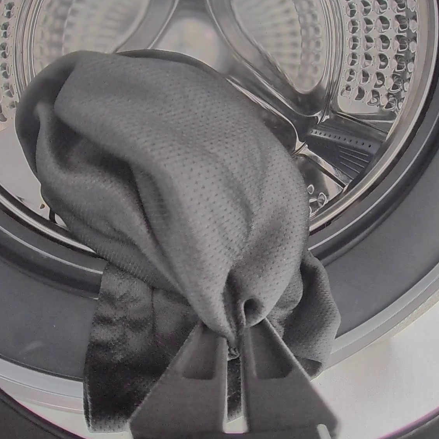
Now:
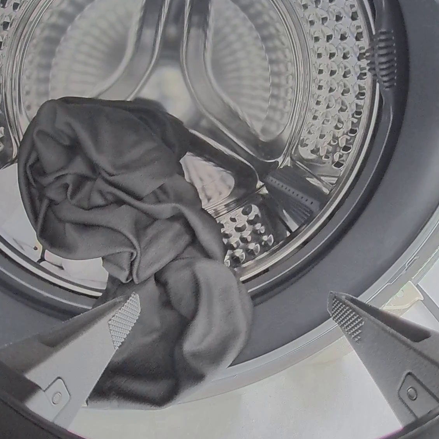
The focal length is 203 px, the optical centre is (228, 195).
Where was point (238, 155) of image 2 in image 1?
[277, 109]
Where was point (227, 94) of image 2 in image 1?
[258, 41]
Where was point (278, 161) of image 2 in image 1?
[318, 116]
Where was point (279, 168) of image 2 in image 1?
[320, 122]
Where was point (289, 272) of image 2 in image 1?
[375, 209]
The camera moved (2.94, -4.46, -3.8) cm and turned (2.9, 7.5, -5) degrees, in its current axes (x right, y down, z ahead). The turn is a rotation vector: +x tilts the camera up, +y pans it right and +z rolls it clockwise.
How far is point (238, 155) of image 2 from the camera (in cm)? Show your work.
In image 1: (277, 109)
Lens distortion: too large to triangulate
Depth by eye: about 37.0 cm
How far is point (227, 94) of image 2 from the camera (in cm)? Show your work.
In image 1: (258, 41)
Lens distortion: too large to triangulate
Depth by eye: about 29.9 cm
